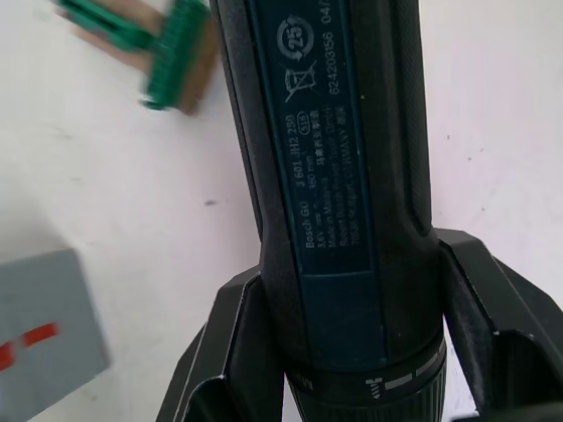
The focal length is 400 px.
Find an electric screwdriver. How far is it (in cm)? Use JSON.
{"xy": [323, 64], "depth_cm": 6.1}
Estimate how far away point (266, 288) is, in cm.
8.0
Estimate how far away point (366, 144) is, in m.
0.064
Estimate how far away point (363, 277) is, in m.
0.071
